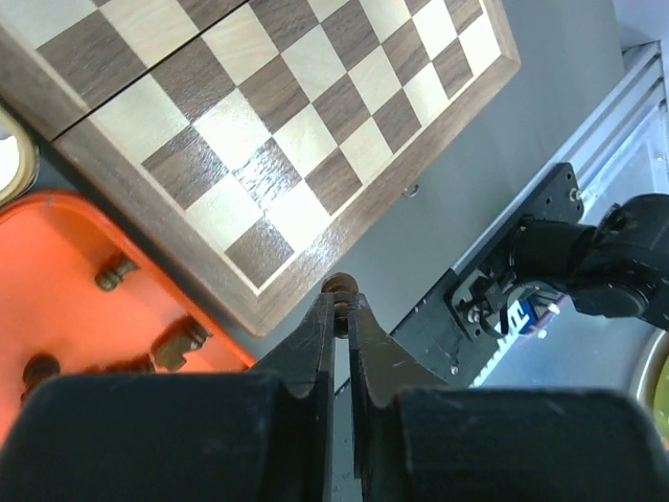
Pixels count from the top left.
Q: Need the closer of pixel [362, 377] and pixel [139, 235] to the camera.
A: Pixel [362, 377]
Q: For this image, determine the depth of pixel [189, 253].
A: 20.9 cm
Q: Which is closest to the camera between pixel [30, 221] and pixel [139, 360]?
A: Pixel [30, 221]
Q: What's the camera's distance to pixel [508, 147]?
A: 36.7 cm
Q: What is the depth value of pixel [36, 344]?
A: 20.0 cm
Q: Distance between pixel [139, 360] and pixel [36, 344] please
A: 4.9 cm
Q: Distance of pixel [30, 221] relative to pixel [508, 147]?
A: 35.6 cm
